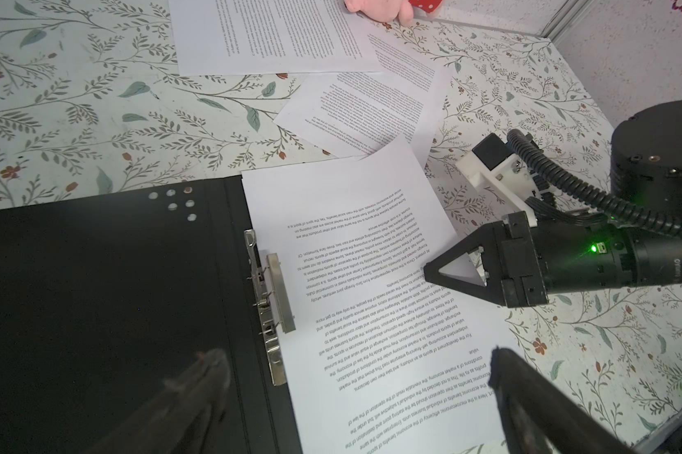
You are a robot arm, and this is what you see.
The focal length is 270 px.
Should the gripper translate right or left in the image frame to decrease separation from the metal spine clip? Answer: Left.
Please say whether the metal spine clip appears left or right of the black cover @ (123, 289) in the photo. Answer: Right.
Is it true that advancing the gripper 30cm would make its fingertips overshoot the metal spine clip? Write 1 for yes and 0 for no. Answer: 1
